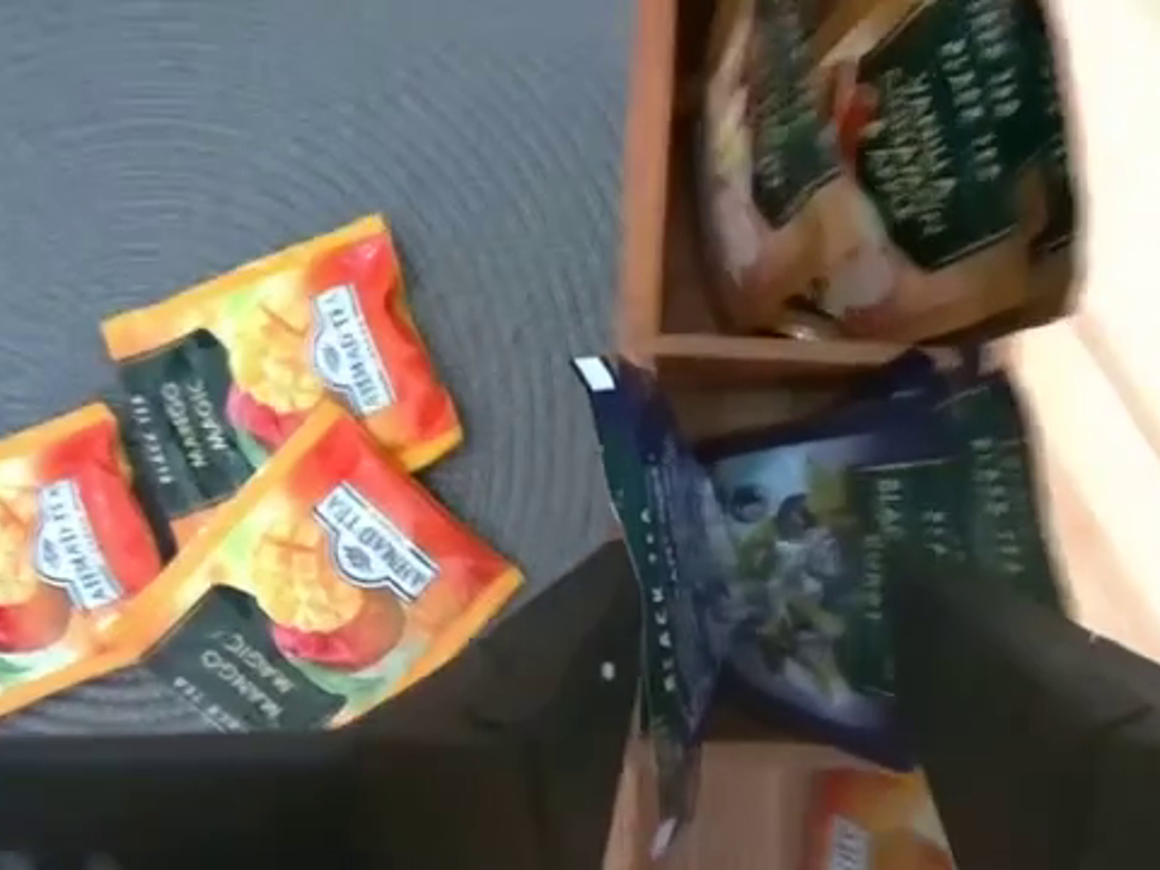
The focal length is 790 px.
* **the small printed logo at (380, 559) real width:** 1.7 cm
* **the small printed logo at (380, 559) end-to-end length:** 3.2 cm
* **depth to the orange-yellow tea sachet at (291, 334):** 19.2 cm
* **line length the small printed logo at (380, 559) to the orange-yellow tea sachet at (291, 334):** 6.0 cm
